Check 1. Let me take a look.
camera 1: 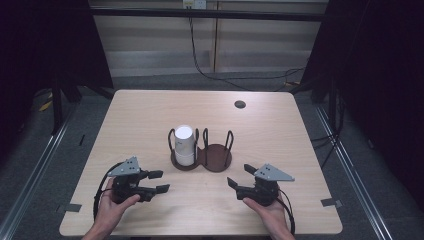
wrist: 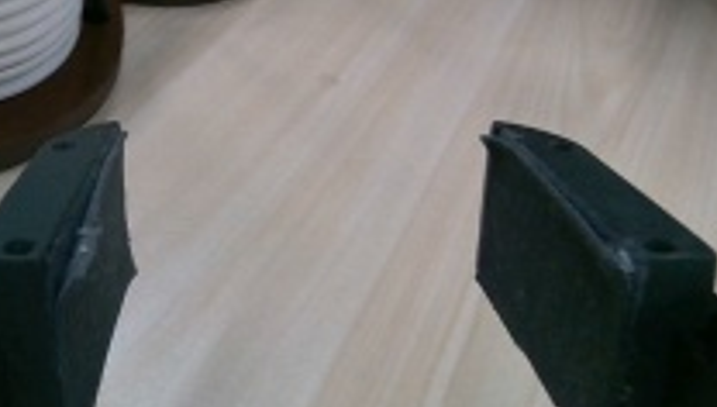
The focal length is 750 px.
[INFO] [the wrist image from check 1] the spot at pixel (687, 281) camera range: 0.08 meters
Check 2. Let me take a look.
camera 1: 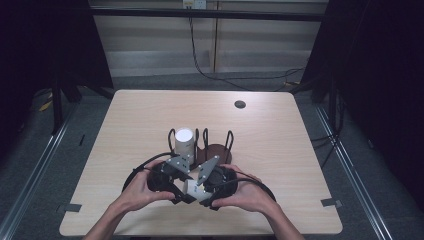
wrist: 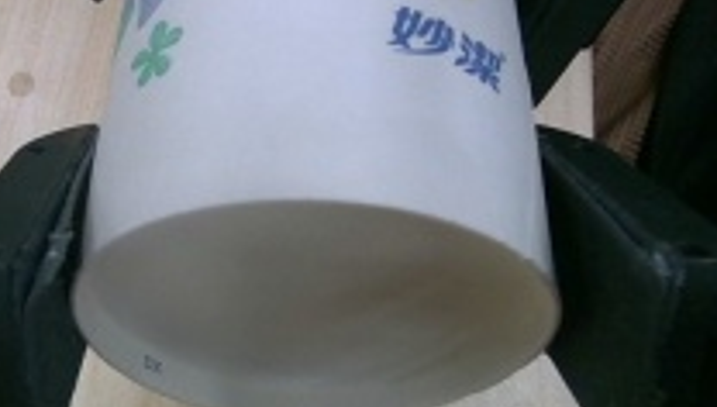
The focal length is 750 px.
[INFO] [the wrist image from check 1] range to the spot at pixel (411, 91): 0.25 meters
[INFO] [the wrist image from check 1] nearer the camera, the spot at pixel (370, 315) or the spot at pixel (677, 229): The spot at pixel (677, 229)
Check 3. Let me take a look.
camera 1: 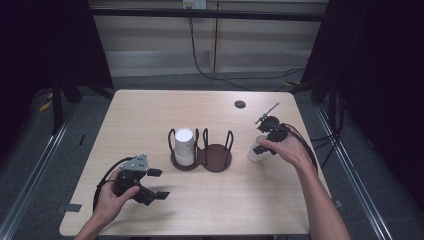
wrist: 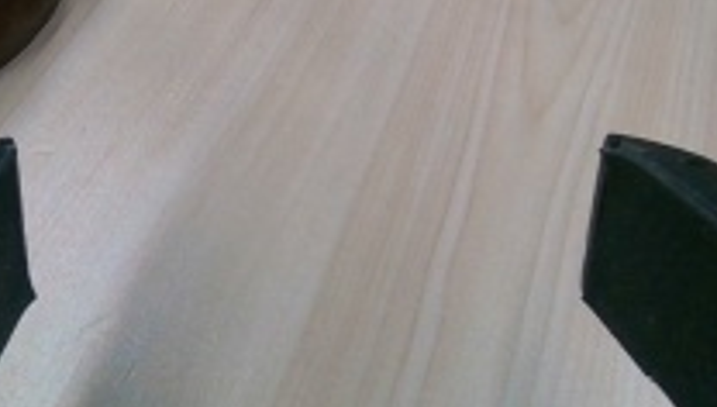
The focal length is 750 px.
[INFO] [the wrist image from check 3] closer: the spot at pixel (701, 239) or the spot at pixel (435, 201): The spot at pixel (701, 239)
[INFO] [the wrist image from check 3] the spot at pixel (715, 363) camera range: 0.08 meters
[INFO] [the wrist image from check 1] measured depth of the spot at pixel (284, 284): 0.19 meters
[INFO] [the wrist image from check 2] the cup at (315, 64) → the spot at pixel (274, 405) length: 0.04 meters
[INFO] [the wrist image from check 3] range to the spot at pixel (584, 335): 0.18 meters
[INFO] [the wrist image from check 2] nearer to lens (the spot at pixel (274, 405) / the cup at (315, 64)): The cup at (315, 64)
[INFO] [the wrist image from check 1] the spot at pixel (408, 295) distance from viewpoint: 0.20 meters
